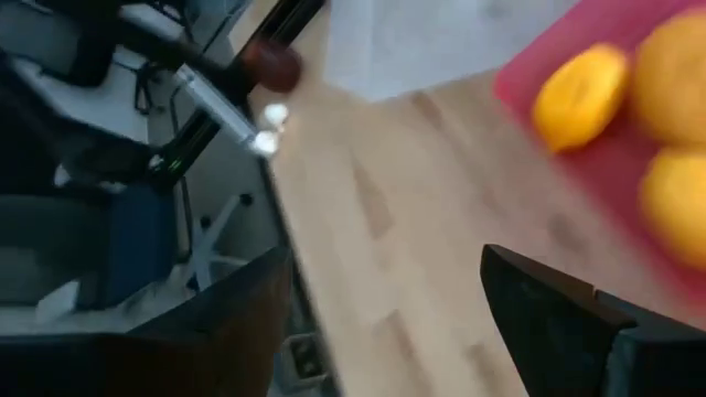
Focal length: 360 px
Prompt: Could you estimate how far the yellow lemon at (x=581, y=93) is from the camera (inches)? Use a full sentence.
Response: The z-distance from the camera to the yellow lemon at (x=581, y=93) is 9.1 inches.

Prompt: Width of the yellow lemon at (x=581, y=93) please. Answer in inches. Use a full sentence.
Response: A gripper closing on the yellow lemon at (x=581, y=93) needs an opening of about 1.9 inches.

